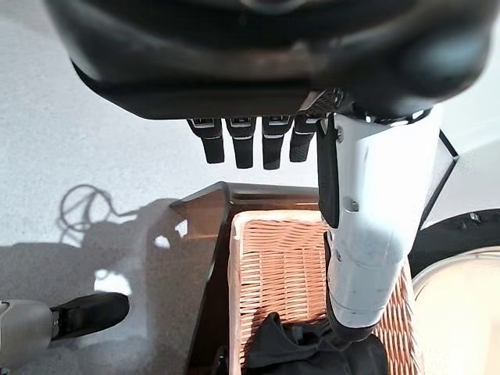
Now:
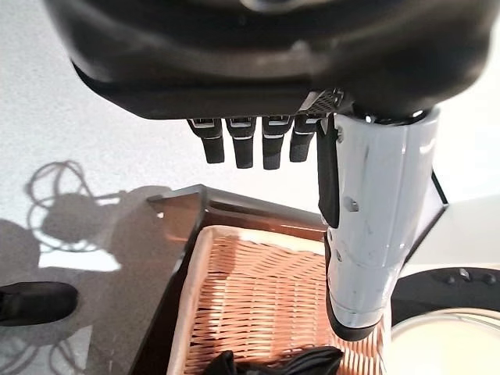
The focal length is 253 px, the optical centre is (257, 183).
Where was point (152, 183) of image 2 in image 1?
[170, 192]
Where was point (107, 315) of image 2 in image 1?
[157, 313]
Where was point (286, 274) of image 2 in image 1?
[309, 245]
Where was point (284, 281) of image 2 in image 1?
[309, 252]
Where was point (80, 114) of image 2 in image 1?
[94, 139]
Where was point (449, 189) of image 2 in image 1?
[458, 141]
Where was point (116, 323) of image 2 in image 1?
[166, 319]
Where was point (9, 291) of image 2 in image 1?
[70, 307]
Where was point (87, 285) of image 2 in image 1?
[134, 290]
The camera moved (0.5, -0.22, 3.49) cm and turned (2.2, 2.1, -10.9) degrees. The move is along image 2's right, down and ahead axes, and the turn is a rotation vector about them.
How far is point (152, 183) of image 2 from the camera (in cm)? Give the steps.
Match in image 1: (170, 192)
Lens distortion: small
Without the rotation = (170, 192) rotated by (-2.2, -2.1, 10.9) degrees = (158, 184)
Parallax in x = 158 − 152 = 6 px, too small to triangulate
Estimated depth ≈ 59.4 cm
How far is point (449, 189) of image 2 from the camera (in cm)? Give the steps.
Match in image 1: (458, 141)
Lens distortion: small
Without the rotation = (458, 141) rotated by (-2.2, -2.1, 10.9) degrees = (446, 189)
Parallax in x = 446 − 449 = -3 px, too small to triangulate
Estimated depth ≈ 117.1 cm
